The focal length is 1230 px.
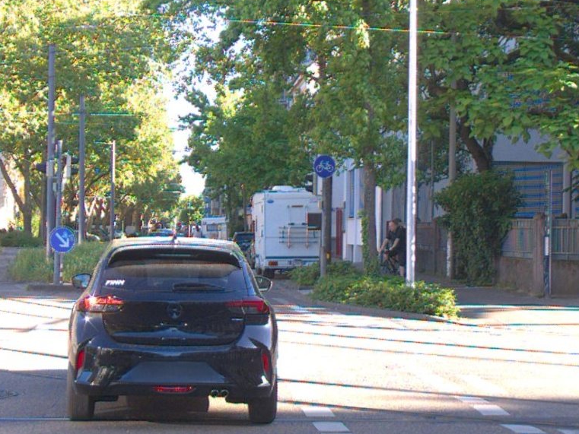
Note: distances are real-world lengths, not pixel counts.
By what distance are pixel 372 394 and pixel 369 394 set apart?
0.11 feet

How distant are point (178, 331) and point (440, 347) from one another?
781cm

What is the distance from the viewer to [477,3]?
2891 cm

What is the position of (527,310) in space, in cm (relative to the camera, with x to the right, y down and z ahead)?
(459, 172, 2405)

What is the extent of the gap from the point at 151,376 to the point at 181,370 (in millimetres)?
230

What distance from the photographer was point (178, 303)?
29.5 ft

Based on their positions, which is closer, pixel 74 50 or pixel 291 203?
pixel 291 203

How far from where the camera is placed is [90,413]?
30.1 feet

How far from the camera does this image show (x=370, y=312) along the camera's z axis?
2404 centimetres

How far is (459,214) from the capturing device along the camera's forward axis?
111 ft

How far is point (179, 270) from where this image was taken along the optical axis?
928 cm

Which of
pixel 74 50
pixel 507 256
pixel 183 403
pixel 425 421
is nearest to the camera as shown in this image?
pixel 183 403

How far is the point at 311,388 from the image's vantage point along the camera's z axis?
39.5 ft

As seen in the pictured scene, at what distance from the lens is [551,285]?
28.5m

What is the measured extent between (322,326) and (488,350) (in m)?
3.81

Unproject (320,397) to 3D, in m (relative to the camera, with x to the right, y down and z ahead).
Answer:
(0.28, 1.61, 11.47)

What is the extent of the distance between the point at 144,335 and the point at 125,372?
12.3 inches

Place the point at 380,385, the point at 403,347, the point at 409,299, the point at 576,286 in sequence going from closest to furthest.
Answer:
1. the point at 380,385
2. the point at 403,347
3. the point at 409,299
4. the point at 576,286

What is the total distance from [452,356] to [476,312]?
28.9 ft

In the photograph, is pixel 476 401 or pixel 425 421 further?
pixel 476 401

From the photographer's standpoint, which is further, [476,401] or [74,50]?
[74,50]

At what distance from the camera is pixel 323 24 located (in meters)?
26.7

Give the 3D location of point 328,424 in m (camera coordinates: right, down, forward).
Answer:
(0.31, 1.60, 9.93)
